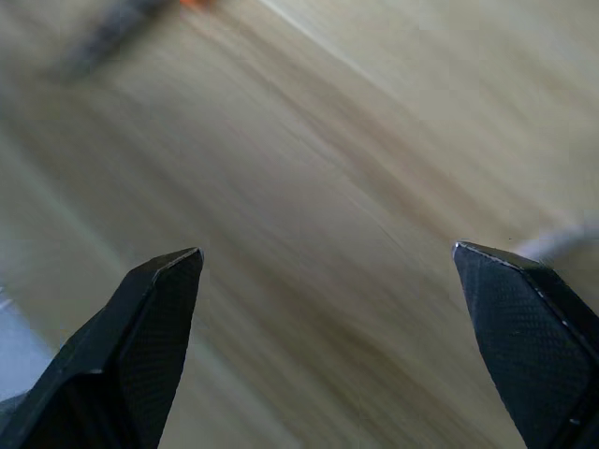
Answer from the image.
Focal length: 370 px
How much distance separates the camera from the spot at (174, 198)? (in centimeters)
17 cm

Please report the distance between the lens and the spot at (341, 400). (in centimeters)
14 cm

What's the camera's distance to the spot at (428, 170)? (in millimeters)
155 mm

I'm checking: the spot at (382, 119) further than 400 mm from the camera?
No

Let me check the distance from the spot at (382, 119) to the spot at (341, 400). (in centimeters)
12 cm

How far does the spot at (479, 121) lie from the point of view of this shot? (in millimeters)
155 mm

